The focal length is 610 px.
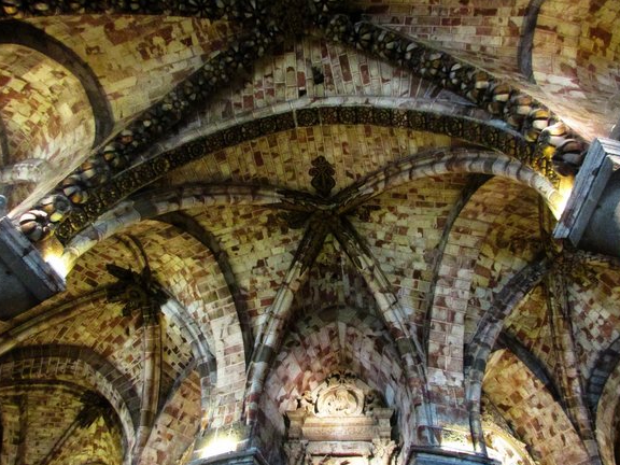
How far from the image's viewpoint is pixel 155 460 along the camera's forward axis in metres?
8.51

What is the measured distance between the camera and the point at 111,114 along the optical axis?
22.9 ft

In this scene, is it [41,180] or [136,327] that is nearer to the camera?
[41,180]

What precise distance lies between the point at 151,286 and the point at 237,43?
3784mm

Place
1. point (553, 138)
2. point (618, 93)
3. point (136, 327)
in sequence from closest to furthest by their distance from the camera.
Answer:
point (553, 138)
point (618, 93)
point (136, 327)

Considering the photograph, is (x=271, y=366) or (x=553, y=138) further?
(x=271, y=366)

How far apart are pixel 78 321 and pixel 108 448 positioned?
2.69 metres

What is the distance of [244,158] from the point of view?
24.9ft

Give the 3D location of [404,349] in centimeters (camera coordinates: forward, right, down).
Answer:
(747, 117, 145)

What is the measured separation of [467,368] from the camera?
7.35 m

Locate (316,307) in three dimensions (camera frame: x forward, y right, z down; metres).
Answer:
(8.61, 0.10, 1.07)

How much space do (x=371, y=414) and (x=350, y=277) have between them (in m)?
1.86

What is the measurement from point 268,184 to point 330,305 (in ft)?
6.58

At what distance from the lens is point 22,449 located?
10656 mm

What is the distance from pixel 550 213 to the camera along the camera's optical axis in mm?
7881

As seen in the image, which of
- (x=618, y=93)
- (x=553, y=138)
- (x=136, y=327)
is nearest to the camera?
(x=553, y=138)

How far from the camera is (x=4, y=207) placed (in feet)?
16.4

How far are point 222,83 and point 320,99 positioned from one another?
3.79ft

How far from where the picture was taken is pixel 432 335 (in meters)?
7.53

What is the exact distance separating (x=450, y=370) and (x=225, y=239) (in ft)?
11.2

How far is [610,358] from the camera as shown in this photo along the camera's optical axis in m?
8.70

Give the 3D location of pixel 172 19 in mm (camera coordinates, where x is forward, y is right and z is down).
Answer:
(6847, -1535, -2379)

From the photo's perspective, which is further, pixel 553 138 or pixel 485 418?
pixel 485 418
